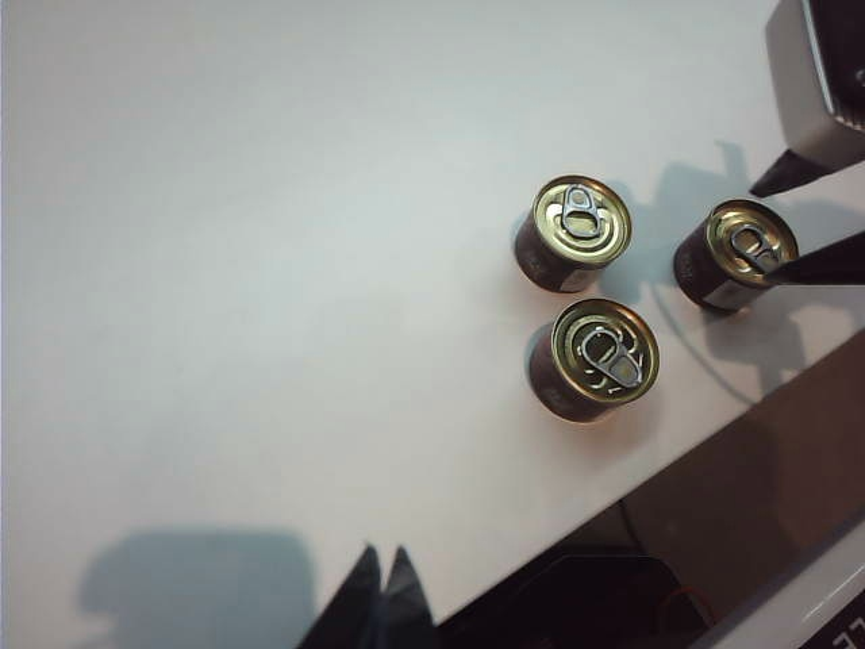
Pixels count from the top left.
Input: Left or right: which way must the jaws travel to line up with the top can near 581,217?
Output: Right.
Input: How deep is the top can near 581,217 relative to the fingertips, in the gripper's pointing direction?
Output: 24.5 cm.
